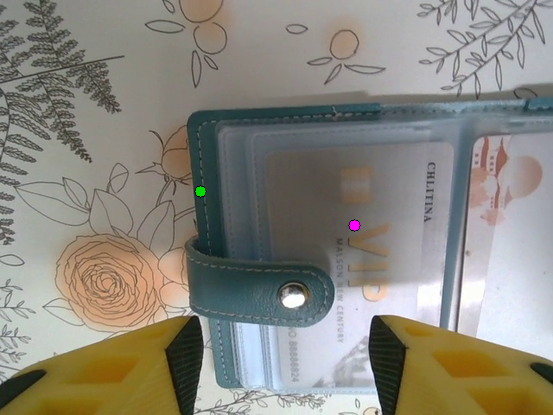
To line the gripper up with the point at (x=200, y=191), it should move 2.6 cm to the left and 3.2 cm up.
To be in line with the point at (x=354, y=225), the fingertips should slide 2.1 cm to the right.
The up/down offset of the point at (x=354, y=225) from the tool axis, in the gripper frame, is 2.2 cm up.
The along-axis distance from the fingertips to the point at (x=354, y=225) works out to 2.0 cm.
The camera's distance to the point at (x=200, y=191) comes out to 10.2 cm.
